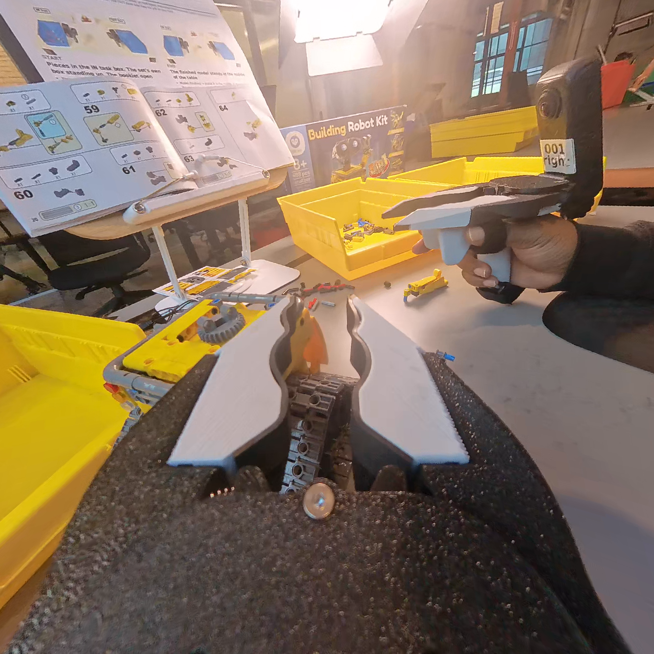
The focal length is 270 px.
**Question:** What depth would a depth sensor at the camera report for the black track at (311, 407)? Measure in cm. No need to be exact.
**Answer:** About 16cm.

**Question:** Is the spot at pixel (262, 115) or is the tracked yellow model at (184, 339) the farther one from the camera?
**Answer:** The spot at pixel (262, 115).

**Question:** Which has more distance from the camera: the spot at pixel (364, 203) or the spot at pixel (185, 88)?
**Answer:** The spot at pixel (364, 203).

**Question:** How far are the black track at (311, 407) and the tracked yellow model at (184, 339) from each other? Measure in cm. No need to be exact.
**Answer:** About 9cm.

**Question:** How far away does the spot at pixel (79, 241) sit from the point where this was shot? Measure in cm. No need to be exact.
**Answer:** About 181cm.

